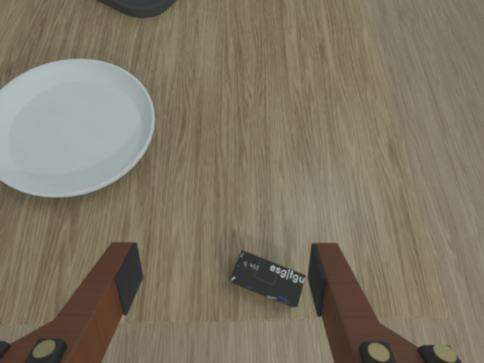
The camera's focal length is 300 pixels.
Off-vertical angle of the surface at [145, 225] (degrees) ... 90
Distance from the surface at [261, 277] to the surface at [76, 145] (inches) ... 9.9
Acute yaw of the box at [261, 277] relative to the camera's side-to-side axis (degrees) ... 20
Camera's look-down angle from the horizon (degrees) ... 65
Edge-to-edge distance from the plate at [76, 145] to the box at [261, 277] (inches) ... 5.7
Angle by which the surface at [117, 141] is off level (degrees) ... 0
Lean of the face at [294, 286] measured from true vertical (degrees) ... 90
